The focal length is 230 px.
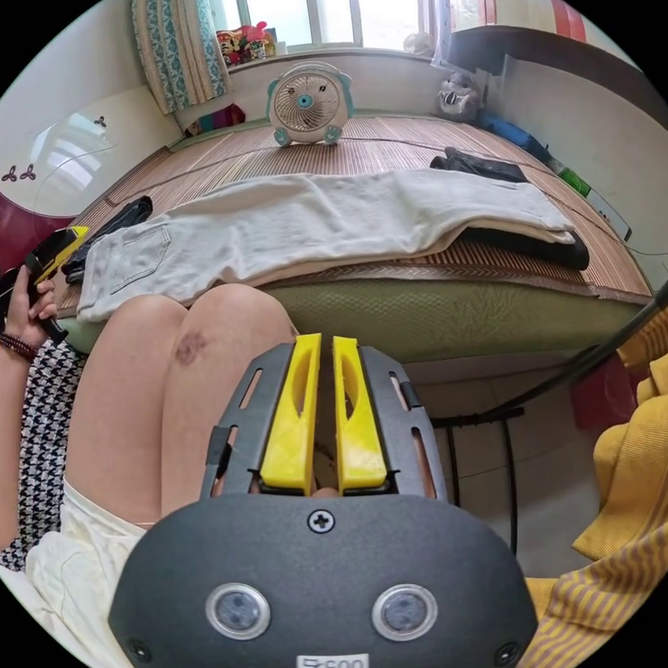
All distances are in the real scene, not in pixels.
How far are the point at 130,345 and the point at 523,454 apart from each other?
119.9 centimetres

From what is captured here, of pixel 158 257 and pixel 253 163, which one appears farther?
pixel 253 163

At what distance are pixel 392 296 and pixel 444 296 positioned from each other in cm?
8.8

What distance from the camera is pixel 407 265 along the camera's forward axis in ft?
1.22

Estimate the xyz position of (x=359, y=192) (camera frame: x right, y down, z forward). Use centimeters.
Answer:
(5.8, -31.3, 46.2)

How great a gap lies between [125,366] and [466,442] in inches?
38.32

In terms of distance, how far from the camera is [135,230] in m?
0.45

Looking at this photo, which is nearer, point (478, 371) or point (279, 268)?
point (279, 268)

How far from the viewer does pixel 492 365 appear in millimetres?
751

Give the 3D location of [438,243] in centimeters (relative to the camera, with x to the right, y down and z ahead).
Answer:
(18.0, -15.7, 36.4)

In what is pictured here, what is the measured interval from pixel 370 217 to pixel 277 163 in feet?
1.63

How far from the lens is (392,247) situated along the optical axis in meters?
0.37

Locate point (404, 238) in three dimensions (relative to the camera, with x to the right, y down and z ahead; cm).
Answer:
(12.3, -16.9, 38.1)

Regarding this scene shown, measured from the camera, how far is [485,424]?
736mm

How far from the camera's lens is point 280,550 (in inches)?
1.44

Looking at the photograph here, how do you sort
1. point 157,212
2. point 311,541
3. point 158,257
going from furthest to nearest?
point 157,212
point 158,257
point 311,541

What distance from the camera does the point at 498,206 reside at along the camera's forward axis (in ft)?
1.11

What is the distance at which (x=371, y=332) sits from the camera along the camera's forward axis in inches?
15.11

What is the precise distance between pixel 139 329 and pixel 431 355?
48.3cm

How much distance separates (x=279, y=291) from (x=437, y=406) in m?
0.72

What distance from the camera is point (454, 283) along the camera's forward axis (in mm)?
352

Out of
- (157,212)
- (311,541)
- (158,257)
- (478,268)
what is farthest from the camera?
(157,212)

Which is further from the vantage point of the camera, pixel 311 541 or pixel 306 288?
pixel 306 288
